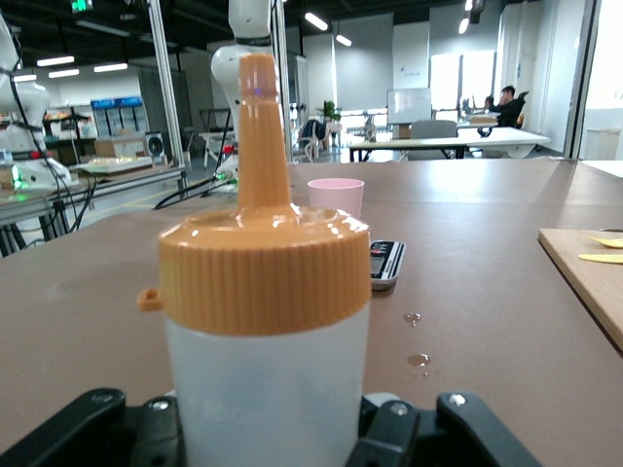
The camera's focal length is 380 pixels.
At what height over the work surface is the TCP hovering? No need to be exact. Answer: I'd estimate 10 cm.
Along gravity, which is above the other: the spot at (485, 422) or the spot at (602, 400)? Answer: The spot at (485, 422) is higher.
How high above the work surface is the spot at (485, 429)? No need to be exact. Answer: Its height is 13 cm.
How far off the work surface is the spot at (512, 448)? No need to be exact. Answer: It's 14 cm up.
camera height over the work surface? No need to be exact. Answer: It's 21 cm up.
